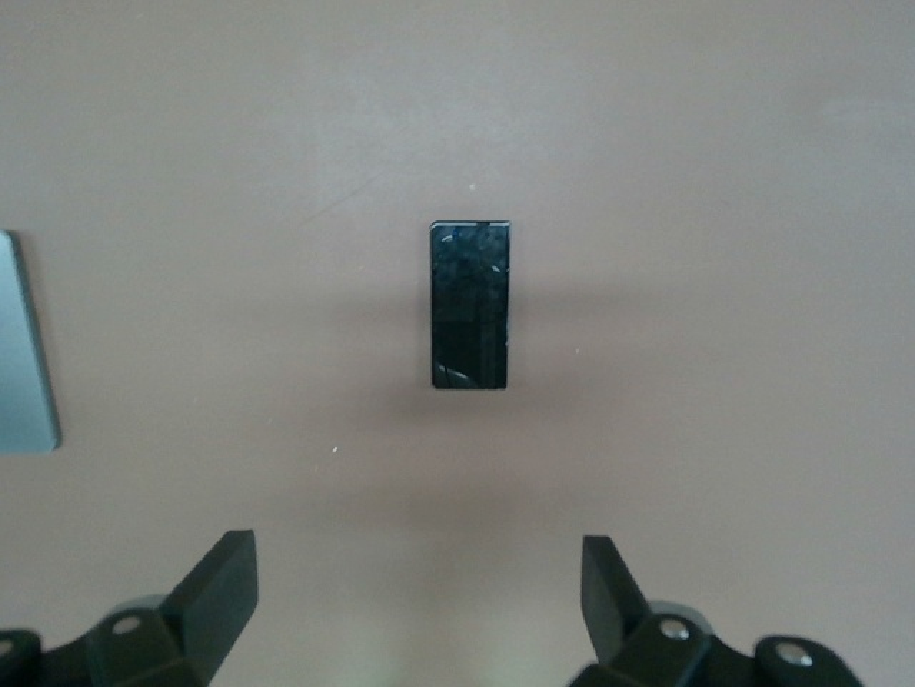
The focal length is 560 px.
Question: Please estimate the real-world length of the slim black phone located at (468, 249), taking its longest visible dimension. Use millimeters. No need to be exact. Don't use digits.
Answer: one hundred fifty-five millimetres

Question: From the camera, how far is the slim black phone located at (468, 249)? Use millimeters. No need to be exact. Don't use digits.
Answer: four hundred ninety-eight millimetres

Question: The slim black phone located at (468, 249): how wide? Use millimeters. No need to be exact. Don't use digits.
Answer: sixty-eight millimetres

